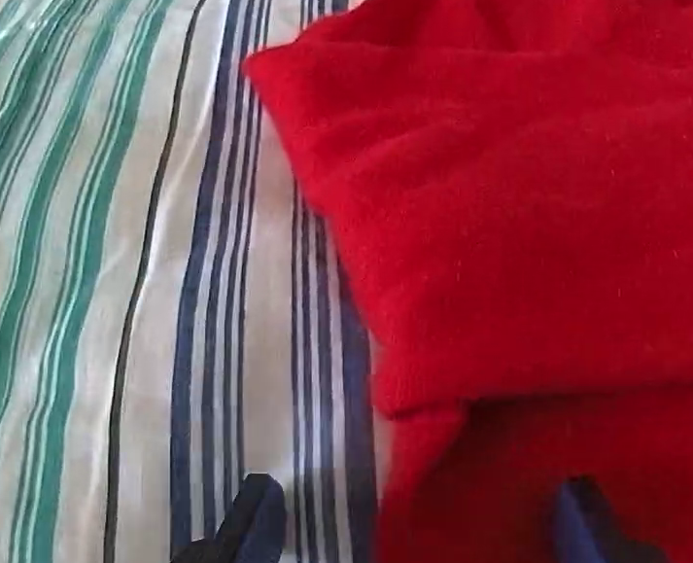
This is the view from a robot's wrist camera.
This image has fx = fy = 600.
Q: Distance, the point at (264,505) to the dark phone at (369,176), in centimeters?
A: Not visible.
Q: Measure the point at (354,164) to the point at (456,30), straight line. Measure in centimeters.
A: Approx. 7.8 centimetres.
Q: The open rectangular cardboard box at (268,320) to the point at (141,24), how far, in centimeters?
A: Not in this picture.
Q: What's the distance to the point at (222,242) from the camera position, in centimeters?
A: Approx. 15.6 centimetres.
